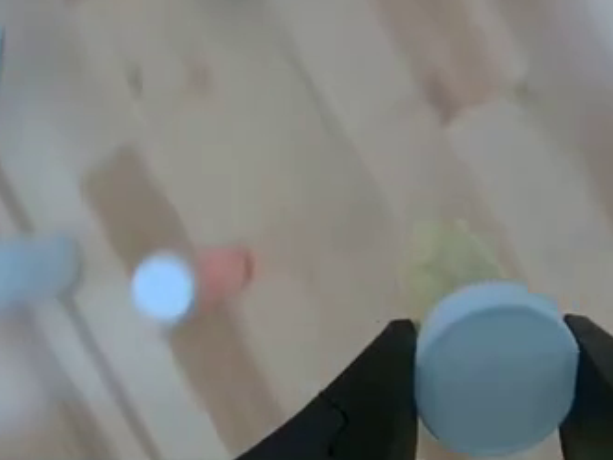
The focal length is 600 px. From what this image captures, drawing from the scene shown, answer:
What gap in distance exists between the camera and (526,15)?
0.832 feet

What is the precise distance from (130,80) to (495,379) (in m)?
0.276

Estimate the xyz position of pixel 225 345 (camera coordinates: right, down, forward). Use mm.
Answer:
(-40, 59, 314)

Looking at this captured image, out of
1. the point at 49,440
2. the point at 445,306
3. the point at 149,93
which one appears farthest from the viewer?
the point at 49,440

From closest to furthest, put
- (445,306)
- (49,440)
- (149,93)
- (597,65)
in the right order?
1. (445,306)
2. (597,65)
3. (149,93)
4. (49,440)

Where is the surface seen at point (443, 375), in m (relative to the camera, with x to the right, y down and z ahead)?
(0.021, 0.022, 0.088)

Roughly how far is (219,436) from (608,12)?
277 millimetres

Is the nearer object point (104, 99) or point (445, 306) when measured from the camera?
point (445, 306)

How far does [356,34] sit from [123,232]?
155 millimetres

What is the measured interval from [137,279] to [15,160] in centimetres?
13.2

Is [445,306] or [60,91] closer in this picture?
[445,306]

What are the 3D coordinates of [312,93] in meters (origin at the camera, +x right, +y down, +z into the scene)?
(0.004, -0.064, 0.289)

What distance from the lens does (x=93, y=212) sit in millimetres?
332

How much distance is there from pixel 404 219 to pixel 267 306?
82mm

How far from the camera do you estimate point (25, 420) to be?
1.170 ft

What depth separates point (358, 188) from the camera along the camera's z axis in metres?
0.285

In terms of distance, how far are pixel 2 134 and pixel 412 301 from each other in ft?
0.760

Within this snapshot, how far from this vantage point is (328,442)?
63 millimetres

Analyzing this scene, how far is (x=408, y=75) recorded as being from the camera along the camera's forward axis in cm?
27.3

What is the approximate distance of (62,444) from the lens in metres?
0.350

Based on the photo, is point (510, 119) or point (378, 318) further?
point (378, 318)

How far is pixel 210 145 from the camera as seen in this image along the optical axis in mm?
308

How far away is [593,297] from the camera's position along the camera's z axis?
9.92 inches
